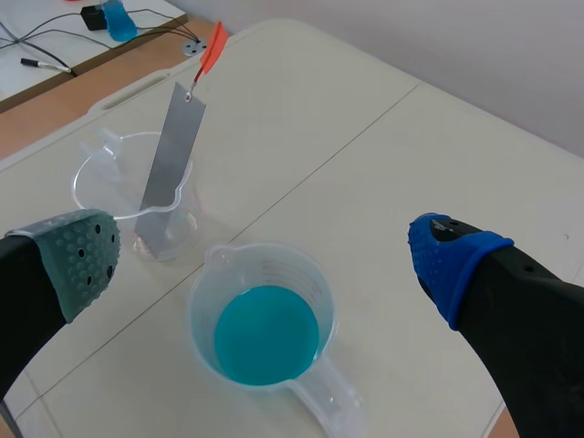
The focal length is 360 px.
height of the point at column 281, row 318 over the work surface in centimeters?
2.3
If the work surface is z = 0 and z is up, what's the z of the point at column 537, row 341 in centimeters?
23.6
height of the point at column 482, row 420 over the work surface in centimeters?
0.0
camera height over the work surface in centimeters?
30.6
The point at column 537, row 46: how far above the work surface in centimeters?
2.8
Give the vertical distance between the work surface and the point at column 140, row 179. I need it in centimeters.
4.4
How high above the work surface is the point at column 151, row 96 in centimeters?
0.0
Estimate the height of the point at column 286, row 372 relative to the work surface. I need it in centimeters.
2.2
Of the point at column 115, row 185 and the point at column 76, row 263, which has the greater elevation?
point at column 76, row 263
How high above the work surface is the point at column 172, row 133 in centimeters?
9.6
